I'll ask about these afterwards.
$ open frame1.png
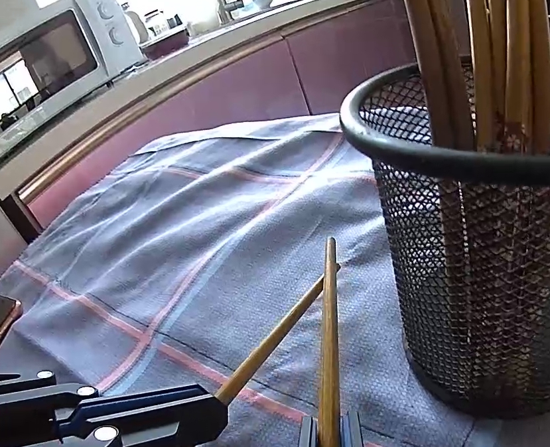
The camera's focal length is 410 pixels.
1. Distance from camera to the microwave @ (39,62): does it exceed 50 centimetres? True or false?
true
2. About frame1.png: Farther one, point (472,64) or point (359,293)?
point (359,293)
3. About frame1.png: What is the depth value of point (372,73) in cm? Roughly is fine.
about 131 centimetres
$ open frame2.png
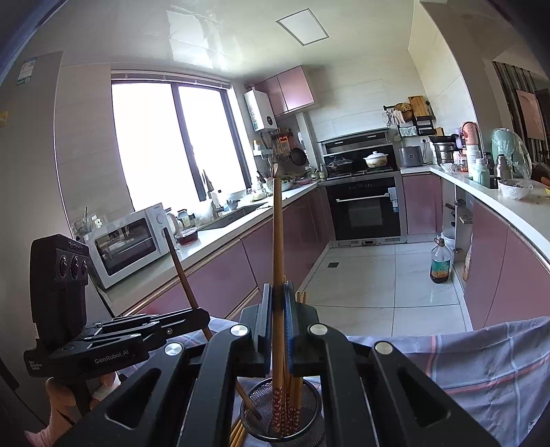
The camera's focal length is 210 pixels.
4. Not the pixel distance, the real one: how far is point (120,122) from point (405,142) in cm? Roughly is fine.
about 278 centimetres
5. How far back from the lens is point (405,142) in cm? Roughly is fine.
about 193 centimetres
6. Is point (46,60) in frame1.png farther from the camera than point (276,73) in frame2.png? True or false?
false
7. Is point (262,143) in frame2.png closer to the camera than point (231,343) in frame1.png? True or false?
false
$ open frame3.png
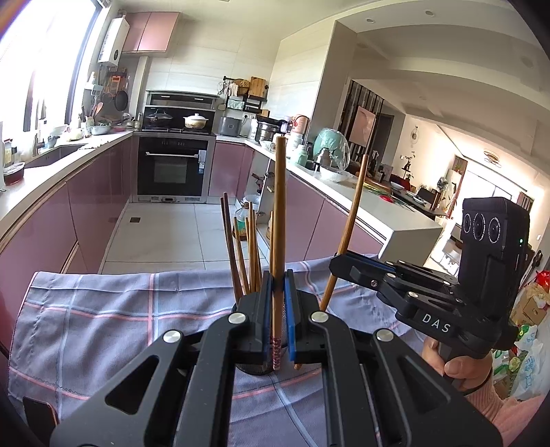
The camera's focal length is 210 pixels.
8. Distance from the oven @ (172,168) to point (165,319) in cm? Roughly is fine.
about 205 centimetres
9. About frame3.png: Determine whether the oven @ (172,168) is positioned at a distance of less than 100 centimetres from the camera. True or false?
false
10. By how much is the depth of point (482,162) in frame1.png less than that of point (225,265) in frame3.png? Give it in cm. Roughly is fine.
145 centimetres
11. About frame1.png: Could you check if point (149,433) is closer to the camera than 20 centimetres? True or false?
true
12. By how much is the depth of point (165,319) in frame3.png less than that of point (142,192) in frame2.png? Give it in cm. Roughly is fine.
95 centimetres
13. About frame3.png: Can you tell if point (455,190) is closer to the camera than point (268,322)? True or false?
false
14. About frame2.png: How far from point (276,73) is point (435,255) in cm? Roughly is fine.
about 259 centimetres
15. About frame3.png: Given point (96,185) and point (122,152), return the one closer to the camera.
point (96,185)
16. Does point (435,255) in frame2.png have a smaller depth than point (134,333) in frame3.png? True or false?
false
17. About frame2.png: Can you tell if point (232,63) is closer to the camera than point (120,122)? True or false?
false
